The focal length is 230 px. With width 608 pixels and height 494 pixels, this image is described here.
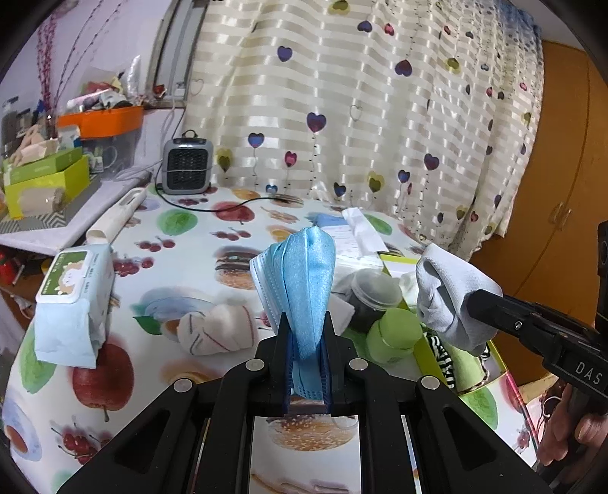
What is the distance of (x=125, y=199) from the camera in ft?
1.23

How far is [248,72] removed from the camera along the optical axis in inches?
18.70

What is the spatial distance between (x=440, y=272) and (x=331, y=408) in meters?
0.10

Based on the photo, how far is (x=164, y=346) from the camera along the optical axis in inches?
8.12

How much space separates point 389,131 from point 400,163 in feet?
0.38

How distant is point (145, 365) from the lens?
181 mm

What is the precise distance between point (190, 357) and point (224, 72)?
2.070 feet

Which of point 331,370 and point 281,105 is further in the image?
point 281,105

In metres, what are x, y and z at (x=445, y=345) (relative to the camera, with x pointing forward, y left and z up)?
(0.259, -0.193, -0.118)

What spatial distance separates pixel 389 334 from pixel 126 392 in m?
0.28

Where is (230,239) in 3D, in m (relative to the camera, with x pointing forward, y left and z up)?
(0.392, 0.126, 0.031)

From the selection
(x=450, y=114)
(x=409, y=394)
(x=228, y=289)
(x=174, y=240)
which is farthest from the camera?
(x=450, y=114)

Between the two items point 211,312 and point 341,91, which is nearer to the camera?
point 211,312

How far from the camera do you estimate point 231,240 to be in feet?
1.29

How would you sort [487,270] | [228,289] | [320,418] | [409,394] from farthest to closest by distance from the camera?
[487,270] > [228,289] > [320,418] > [409,394]

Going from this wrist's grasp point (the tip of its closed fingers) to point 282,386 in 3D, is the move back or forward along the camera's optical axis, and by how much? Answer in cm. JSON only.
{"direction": "back", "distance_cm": 5.8}

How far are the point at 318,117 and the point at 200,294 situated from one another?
0.62m

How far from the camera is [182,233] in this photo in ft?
1.22

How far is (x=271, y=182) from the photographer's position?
68.3 centimetres

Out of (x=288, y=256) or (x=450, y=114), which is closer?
(x=288, y=256)

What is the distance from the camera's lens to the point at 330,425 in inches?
7.30

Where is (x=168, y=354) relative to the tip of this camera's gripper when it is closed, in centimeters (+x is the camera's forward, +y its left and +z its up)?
(7.1, 14.1, -6.6)

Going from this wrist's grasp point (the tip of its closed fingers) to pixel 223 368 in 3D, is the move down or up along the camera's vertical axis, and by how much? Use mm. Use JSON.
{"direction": "down", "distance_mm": 78}

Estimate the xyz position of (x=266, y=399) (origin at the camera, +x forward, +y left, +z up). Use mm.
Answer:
(68, 12, -47)

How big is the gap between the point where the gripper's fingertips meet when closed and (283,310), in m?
0.03

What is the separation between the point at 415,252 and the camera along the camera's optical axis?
1.744ft
